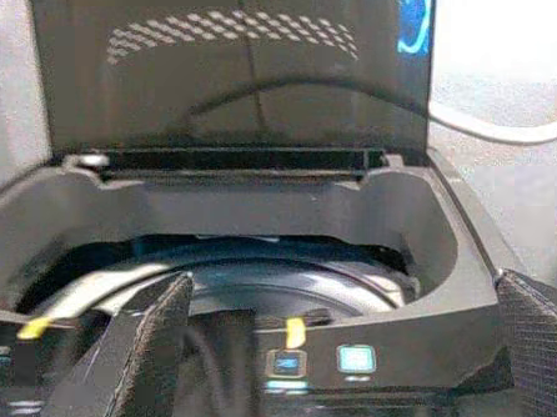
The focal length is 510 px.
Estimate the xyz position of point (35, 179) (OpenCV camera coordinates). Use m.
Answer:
(-0.252, -0.031, 0.525)

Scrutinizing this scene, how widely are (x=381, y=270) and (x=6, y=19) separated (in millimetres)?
591

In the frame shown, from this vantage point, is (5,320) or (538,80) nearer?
(5,320)

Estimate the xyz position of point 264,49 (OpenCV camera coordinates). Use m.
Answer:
(-0.015, -0.168, 0.540)

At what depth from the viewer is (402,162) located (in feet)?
1.756

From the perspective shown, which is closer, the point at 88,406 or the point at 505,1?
the point at 88,406

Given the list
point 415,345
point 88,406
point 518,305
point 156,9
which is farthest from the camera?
point 156,9

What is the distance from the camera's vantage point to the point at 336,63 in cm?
53.5

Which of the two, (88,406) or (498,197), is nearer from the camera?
(88,406)

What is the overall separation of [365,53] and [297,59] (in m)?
0.070

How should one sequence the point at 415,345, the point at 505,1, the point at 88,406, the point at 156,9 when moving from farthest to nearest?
the point at 505,1
the point at 156,9
the point at 415,345
the point at 88,406

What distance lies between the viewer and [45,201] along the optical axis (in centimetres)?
52.3

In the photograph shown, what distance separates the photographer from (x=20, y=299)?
1.521ft

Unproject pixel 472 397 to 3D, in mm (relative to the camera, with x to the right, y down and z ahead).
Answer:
(95, 92, 243)

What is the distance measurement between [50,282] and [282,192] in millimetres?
262

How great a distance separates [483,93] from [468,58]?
0.165ft

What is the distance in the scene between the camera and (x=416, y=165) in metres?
0.536

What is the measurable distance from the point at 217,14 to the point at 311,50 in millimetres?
104

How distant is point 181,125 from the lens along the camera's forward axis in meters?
0.576

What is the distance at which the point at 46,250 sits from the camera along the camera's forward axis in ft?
1.699

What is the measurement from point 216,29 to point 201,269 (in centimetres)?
27.7

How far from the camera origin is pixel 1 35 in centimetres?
69.2

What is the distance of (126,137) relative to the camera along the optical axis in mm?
580
